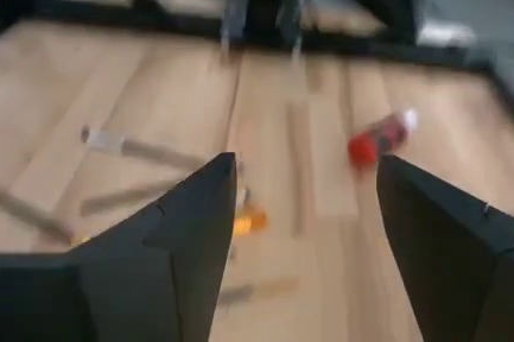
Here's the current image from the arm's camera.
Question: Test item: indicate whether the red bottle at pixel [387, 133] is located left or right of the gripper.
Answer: Right.

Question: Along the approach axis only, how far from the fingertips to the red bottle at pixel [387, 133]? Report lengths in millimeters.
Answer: ~293 mm.

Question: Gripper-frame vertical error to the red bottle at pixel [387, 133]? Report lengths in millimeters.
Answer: Down by 94 mm.

